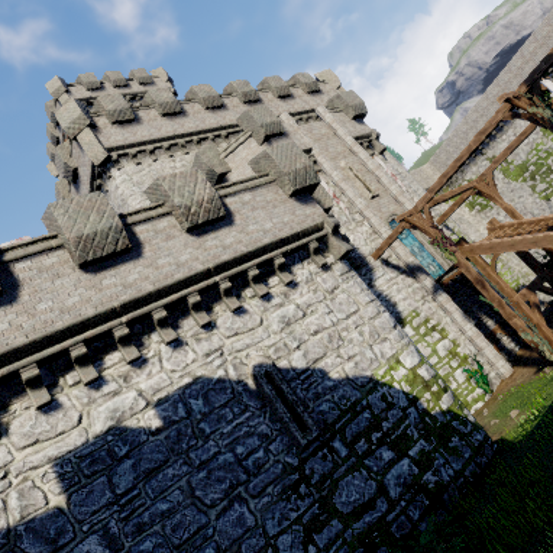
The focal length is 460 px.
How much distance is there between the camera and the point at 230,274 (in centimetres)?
1304

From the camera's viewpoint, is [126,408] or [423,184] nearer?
[126,408]

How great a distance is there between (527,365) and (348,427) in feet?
36.8

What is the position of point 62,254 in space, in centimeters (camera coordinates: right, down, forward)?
(-522, -61, 1154)

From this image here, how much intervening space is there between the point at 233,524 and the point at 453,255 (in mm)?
12912

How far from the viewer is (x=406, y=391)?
13515 millimetres

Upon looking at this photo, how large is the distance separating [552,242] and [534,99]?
17.9 ft

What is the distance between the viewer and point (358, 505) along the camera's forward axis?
11351 mm

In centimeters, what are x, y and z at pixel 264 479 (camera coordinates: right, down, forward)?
(-25, 450, 1092)

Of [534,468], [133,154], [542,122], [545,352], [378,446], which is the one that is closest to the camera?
[534,468]

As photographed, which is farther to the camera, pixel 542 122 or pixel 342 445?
pixel 542 122

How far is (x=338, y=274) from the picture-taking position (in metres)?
15.0

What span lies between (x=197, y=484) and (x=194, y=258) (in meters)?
5.50

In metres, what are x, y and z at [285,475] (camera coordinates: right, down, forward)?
(0.24, 4.51, 11.14)

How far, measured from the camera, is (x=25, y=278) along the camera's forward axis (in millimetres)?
10901

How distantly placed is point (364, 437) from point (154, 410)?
5.33 meters

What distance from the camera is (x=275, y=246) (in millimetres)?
14145

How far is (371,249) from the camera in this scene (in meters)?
22.2

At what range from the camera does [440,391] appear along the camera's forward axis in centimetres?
1394

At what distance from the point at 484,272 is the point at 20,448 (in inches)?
678

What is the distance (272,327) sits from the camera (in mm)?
13104

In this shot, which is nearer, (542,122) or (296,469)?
(296,469)

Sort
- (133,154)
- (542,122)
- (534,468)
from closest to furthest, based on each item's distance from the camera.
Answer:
(534,468), (542,122), (133,154)
